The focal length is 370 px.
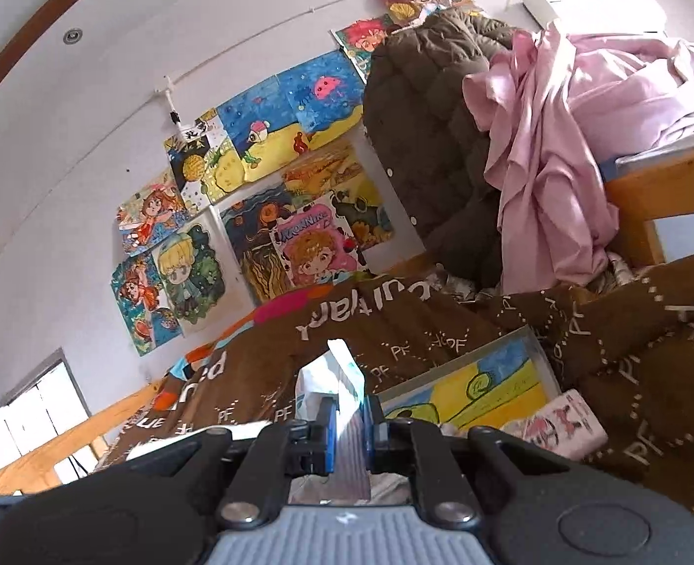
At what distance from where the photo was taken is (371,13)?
117.8cm

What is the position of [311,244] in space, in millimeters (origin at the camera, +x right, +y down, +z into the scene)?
(-116, -128, 1213)

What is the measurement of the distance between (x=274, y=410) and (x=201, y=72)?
135.5 cm

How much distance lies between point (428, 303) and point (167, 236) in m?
1.073

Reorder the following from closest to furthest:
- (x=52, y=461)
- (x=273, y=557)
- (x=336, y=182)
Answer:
(x=273, y=557) < (x=52, y=461) < (x=336, y=182)

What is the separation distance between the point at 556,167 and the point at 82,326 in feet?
5.815

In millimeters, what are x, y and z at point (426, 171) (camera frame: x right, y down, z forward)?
(180, -255, 797)

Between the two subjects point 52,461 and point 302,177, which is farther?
point 302,177

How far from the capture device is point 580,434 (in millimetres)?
174

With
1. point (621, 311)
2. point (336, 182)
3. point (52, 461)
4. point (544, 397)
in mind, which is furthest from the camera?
point (336, 182)

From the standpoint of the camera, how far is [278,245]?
48.25 inches

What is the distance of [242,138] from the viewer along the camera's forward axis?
123.1 centimetres

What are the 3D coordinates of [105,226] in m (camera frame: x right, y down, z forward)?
(-1.025, -0.261, 1.303)

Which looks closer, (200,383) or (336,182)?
(200,383)

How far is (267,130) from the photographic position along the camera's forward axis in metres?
1.221

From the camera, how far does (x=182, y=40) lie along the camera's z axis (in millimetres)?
1233

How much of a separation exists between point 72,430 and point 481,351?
35.71 inches

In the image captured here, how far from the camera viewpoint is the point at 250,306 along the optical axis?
4.075 ft

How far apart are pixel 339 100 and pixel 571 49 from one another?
2.966ft

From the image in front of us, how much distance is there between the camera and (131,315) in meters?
1.301

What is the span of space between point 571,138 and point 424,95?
42.0 cm

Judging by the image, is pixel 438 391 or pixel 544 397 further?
pixel 438 391

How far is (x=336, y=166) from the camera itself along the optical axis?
3.943ft
